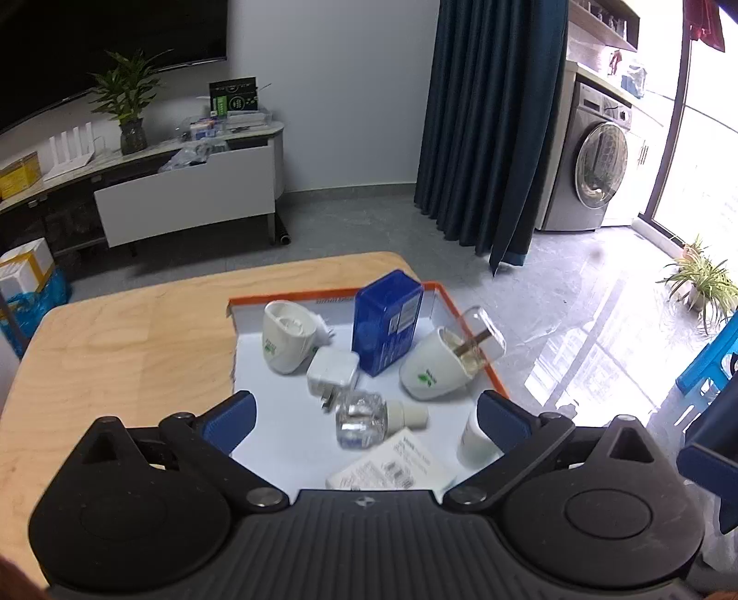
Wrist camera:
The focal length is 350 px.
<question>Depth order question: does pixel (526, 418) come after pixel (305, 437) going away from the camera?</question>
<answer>Nope.</answer>
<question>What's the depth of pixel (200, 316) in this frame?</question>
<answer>387 millimeters.</answer>
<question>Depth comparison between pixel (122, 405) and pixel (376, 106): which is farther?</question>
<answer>Pixel (376, 106).</answer>
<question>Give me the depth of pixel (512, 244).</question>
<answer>1173 millimeters.</answer>
